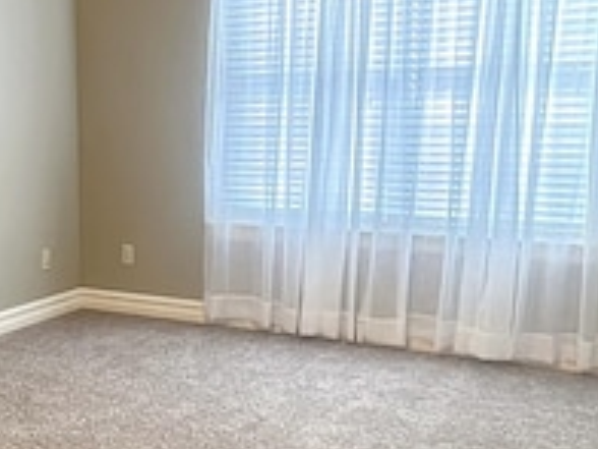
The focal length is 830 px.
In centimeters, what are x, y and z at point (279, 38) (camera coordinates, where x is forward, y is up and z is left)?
(441, 94, 14)

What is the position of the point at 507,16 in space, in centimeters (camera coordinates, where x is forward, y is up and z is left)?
(400, 88, -85)

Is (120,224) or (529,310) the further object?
(120,224)

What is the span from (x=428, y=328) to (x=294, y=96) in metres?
1.34

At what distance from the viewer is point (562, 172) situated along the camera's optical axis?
4019 mm

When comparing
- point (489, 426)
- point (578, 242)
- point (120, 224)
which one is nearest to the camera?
point (489, 426)

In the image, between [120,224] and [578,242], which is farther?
[120,224]

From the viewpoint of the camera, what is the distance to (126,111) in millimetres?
4795

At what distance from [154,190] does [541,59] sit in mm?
2070

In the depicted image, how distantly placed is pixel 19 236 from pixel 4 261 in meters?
0.18

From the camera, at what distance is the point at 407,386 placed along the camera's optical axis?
371 cm

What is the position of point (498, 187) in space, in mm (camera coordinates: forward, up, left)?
(4067, 147, -844)

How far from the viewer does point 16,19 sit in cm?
437

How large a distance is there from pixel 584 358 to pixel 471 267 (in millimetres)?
620

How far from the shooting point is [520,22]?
397 cm

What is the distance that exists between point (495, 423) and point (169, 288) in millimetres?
2137

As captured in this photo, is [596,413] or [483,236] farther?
[483,236]

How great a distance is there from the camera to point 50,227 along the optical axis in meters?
4.72

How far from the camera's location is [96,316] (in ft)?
15.7

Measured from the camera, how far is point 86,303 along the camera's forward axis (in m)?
4.99

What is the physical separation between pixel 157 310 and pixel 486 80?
2.14 meters

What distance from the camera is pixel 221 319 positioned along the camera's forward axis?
465 cm

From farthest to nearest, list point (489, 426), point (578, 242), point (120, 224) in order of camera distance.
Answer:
point (120, 224)
point (578, 242)
point (489, 426)
